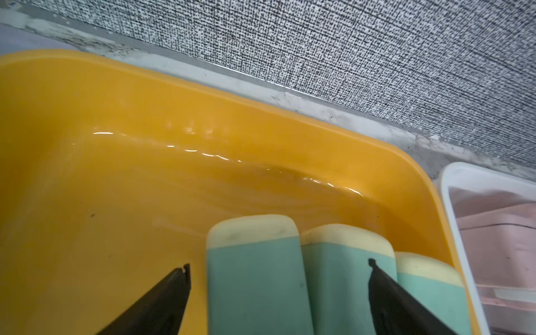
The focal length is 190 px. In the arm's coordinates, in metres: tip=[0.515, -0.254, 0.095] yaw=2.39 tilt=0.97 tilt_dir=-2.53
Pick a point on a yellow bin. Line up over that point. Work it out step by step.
Yellow bin: pixel (116, 174)
Where the gripper would land: (274, 276)
Offset right in the image ~ -0.123 m
Offset up in the image ~ 0.074 m
Image right, in the arm's axes = (cos(yaw), sin(yaw)) = (cos(2.39), sin(2.39)) = (-0.731, 0.683)
Image up, in the arm's axes = (-sin(yaw), cos(yaw)) = (-0.683, -0.731)
Move = offset right * image right + offset up * image up = -0.123 * (-0.731, 0.683) + 0.074 * (-0.683, -0.731) = (0.039, -0.138) m
Goal = tip + move = (0.515, -0.254) + (0.039, -0.138) = (0.554, -0.392) m
Distance to move = sqrt(0.039**2 + (-0.138)**2) = 0.143 m
Lined up before moving (within 0.02 m)? 0.143 >= 0.02, so no
